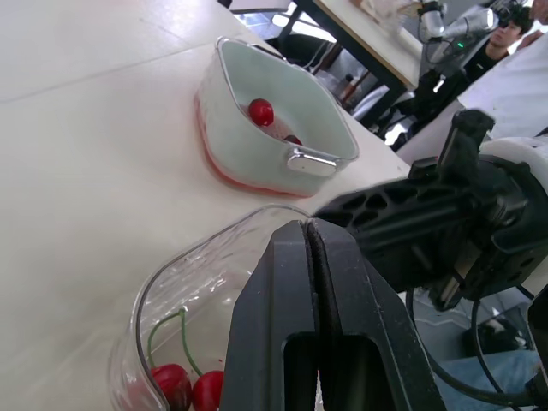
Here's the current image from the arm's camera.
Q1. the depth at pixel <32, 103>?
1. 4.7 inches
2. 9.9 inches
A1. 2.

Q2. Between pixel <120, 160> and pixel <32, 103>, how far is it?
1. 5.8 inches
2. 3.0 inches
3. 4.2 inches
A2. 2.

Q3. Please report the distance between the lens and pixel <120, 160>.
1. 10.4 inches
2. 22.4 inches
A3. 1.

Q4. How far from the camera would you say pixel <496, 145> is?
1. 5.8 inches
2. 3.8 inches
A4. 1.

Q5. the depth at pixel <149, 45>?
1. 8.7 inches
2. 5.0 inches
3. 15.2 inches
4. 26.5 inches
A5. 3.

Q6. What distance is pixel <465, 117> from the camera at?
1. 4.9 inches
2. 7.0 inches
A6. 1.

Q7. Tell me if pixel <506, 246> is beyond 6 inches from the camera.
1. No
2. Yes
A7. 1.

